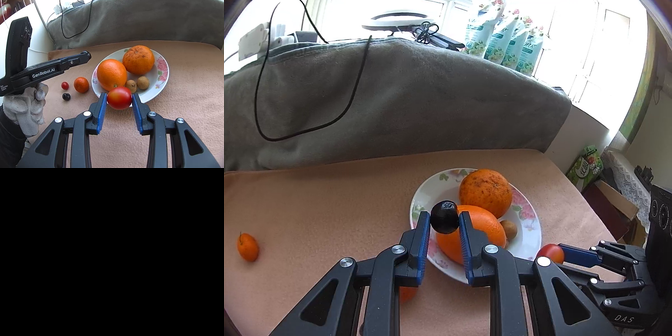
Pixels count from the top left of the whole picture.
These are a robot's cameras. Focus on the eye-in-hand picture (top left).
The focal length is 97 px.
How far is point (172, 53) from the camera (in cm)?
24.4
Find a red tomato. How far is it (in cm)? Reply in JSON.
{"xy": [119, 96], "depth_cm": 11.1}
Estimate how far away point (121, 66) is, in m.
0.193
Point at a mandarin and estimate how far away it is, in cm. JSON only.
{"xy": [81, 85], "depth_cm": 22.5}
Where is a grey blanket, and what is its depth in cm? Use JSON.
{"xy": [149, 19], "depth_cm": 24.6}
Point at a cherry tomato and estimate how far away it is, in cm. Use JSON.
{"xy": [65, 85], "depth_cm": 26.0}
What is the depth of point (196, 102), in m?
0.136
